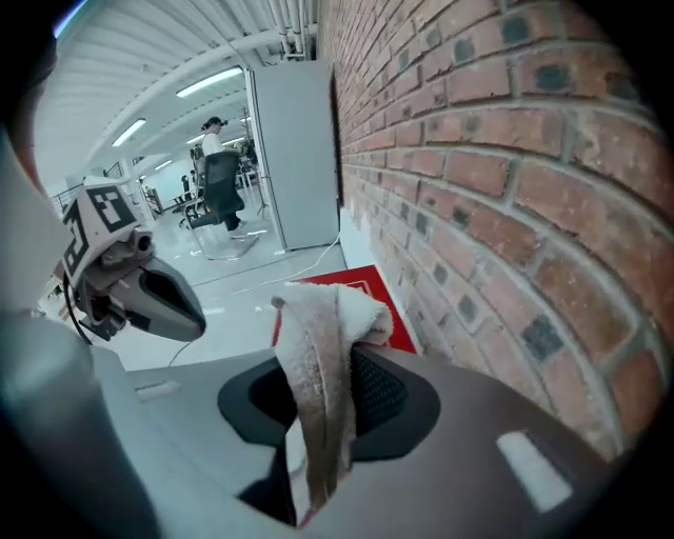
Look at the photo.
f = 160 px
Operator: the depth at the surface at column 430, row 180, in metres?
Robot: 0.248 m
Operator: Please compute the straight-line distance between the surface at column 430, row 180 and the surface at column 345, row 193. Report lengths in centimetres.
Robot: 96.4 cm
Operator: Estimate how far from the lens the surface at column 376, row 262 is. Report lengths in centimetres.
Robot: 64.3 cm
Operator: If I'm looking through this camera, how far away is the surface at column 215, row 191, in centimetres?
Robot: 117.9 cm
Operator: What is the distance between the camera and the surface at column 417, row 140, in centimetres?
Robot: 24.9 cm
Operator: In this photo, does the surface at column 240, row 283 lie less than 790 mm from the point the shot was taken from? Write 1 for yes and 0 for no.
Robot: 0
